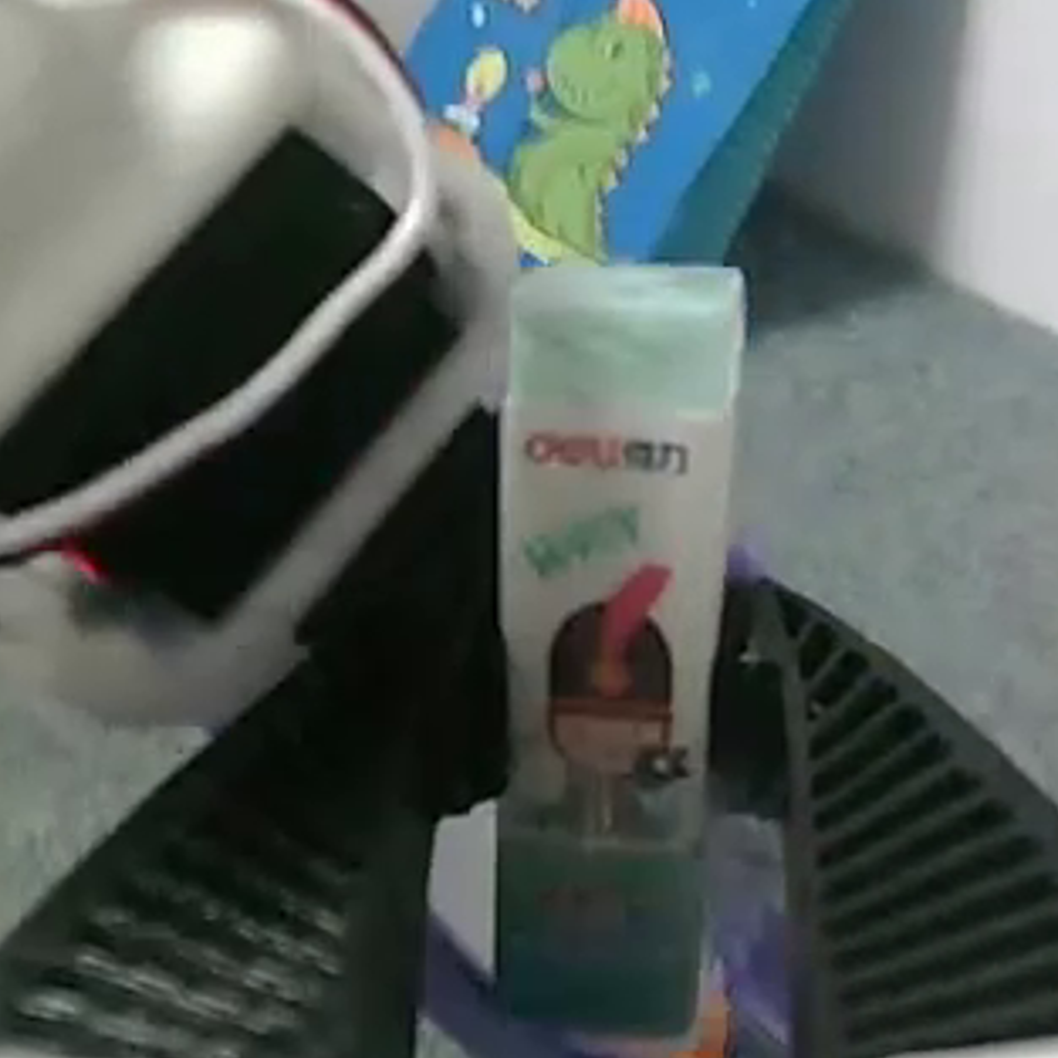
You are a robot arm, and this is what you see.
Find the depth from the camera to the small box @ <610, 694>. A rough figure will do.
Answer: 0.12 m
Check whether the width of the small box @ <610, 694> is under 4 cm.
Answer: yep
